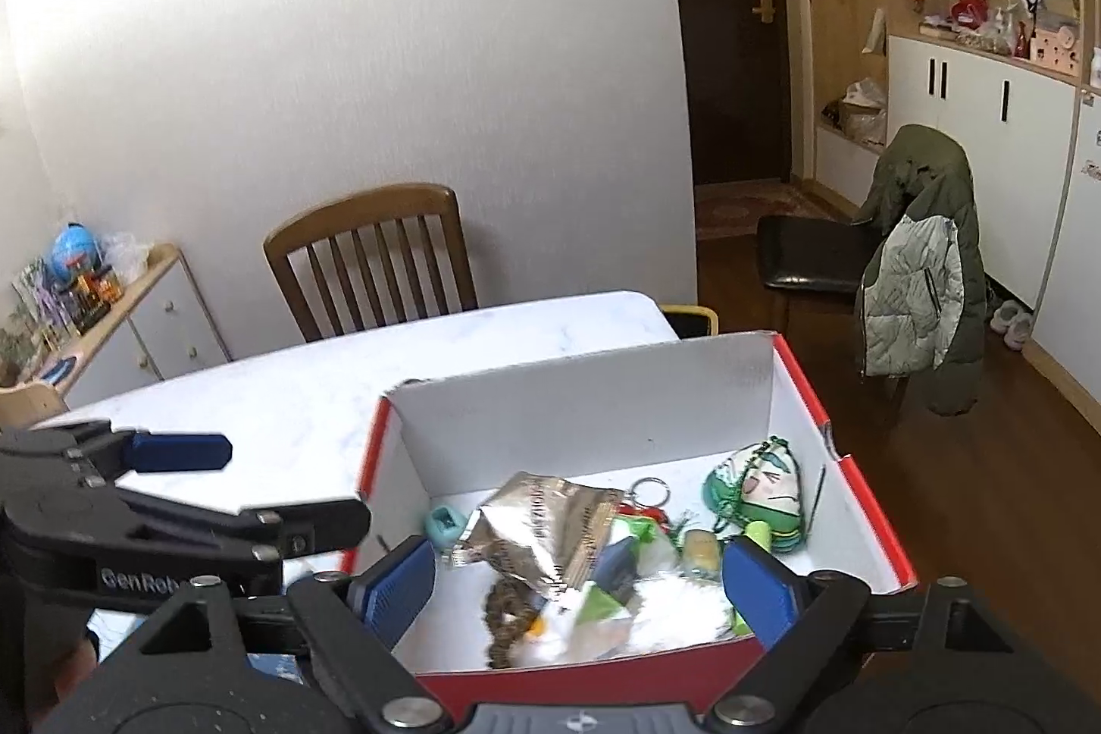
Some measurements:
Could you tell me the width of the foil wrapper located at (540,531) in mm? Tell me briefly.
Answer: Somewhere near 76 mm.
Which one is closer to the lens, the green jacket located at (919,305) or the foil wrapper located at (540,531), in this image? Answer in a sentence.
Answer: The foil wrapper is nearer the lens.
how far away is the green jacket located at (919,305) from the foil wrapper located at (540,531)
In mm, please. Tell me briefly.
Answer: Close to 1126 mm.
